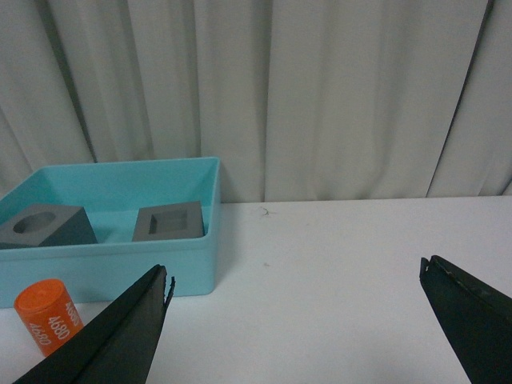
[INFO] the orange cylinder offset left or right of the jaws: 22 cm to the left.
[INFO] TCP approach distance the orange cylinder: 14 cm.
